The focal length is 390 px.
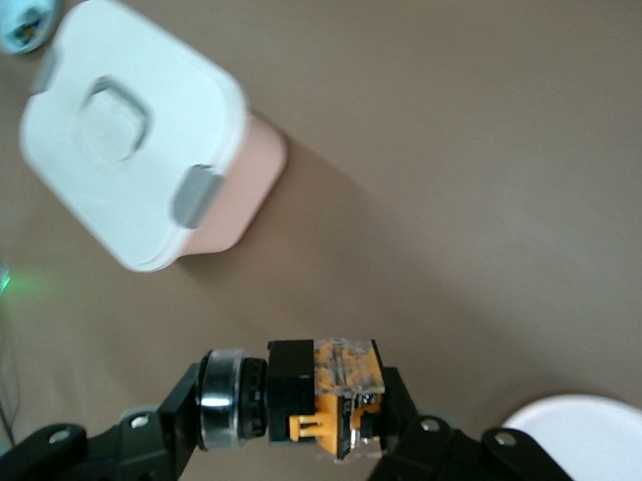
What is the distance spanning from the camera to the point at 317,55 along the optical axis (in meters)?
0.519

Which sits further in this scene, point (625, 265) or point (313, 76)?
point (313, 76)

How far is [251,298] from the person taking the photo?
543mm

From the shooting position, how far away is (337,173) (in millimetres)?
498

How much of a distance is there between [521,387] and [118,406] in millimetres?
609

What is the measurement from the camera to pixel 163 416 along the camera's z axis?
117 mm

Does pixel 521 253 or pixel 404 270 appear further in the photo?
pixel 404 270

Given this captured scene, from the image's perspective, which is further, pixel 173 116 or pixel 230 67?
pixel 230 67

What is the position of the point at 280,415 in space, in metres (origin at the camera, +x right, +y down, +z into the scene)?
(-0.014, 0.057, 0.127)

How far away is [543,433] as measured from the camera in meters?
0.390

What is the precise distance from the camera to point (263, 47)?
555 mm

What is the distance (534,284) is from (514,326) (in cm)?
4.9

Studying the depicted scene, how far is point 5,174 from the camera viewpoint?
0.805 metres

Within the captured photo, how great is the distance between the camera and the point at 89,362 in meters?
0.674

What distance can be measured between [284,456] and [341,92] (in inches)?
19.06

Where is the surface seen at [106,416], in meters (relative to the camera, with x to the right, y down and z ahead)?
(-0.367, 0.295, 0.651)

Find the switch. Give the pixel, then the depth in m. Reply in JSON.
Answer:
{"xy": [311, 399], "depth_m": 0.126}

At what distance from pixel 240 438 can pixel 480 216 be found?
37.1 centimetres
